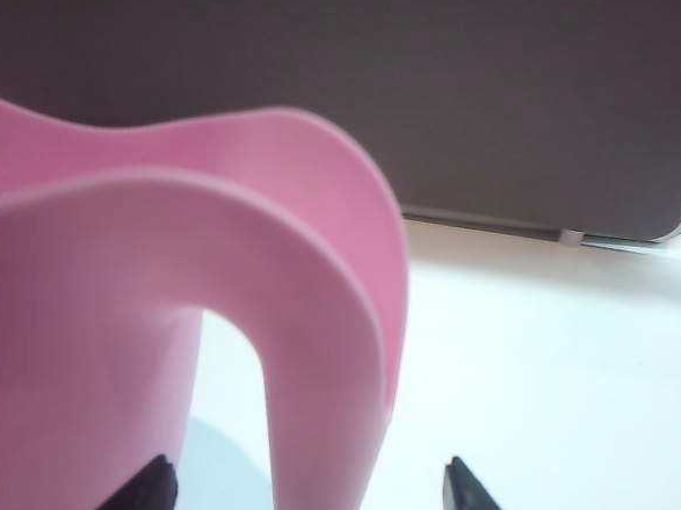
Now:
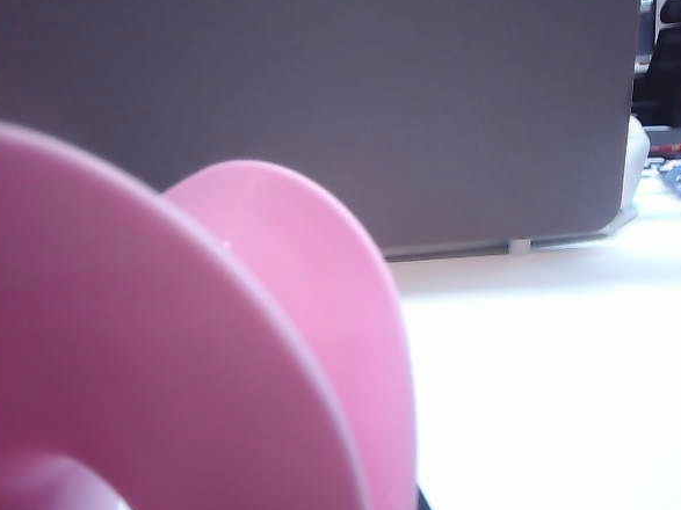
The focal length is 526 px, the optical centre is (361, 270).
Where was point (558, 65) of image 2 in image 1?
[666, 64]
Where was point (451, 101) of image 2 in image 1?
[546, 77]
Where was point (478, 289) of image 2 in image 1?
[523, 274]
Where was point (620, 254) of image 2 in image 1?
[668, 267]
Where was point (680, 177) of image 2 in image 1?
out of view
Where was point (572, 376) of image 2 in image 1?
[606, 387]
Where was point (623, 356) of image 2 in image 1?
[657, 377]
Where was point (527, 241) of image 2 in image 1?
[579, 234]
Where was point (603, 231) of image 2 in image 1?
[657, 240]
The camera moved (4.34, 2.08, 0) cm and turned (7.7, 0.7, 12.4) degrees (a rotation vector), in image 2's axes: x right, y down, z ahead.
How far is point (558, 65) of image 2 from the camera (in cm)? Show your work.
Match in image 1: (666, 64)
Lens distortion: small
With the camera's turn undone = (666, 64) rotated by (-7.7, -0.7, -12.4) degrees = (602, 87)
Shift in x = 602 - 558 = 44 px
Pixels from centre = 602 - 361 = 241 px
Depth = (focal length * move right - pixels from centre * move ahead) / shift = (526 * 4.34 - 241 * 0) / 44 = (2282.84 - 0) / 44 = 2282.84 / 44 = 51.9 cm
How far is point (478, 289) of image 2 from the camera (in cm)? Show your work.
Match in image 1: (523, 274)
Lens distortion: small
With the camera's turn undone = (523, 274) rotated by (-7.7, -0.7, -12.4) degrees = (522, 310)
Shift in x = 522 - 478 = 44 px
Pixels from centre = 522 - 361 = 161 px
Depth = (focal length * move right - pixels from centre * move ahead) / shift = (526 * 4.34 - 161 * 0) / 44 = (2282.84 - 0) / 44 = 2282.84 / 44 = 51.9 cm
